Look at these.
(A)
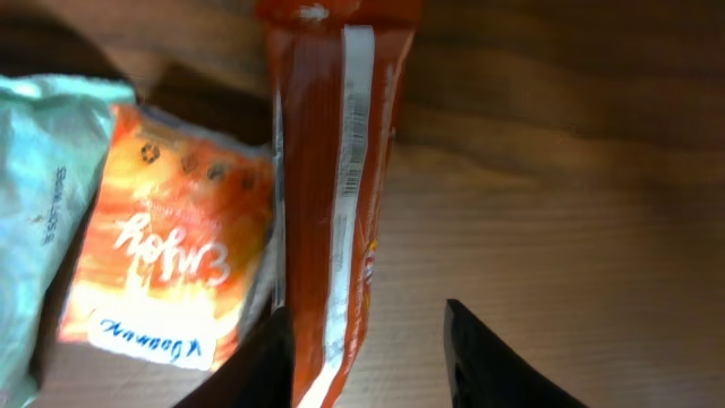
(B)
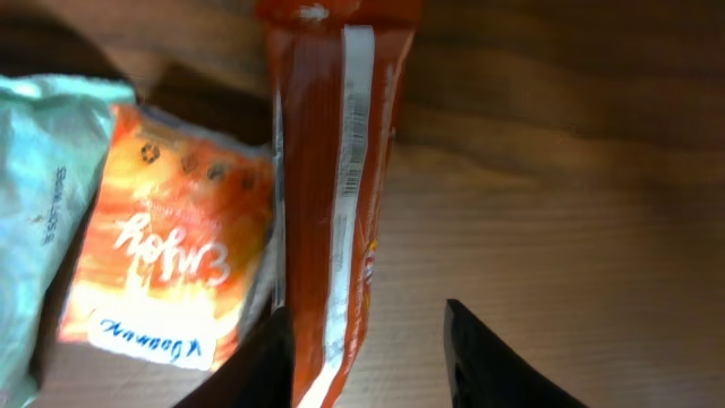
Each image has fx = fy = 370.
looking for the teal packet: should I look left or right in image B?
left
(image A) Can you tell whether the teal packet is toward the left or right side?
left
